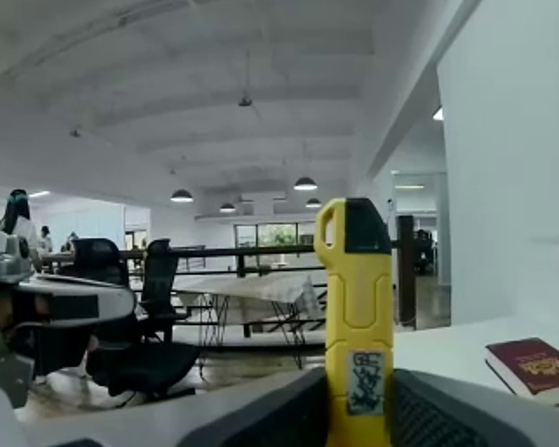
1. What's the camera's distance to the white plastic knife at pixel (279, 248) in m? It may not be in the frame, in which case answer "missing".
missing
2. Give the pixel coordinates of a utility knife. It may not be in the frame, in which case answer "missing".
(356, 369)
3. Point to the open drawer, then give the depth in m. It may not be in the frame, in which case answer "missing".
missing
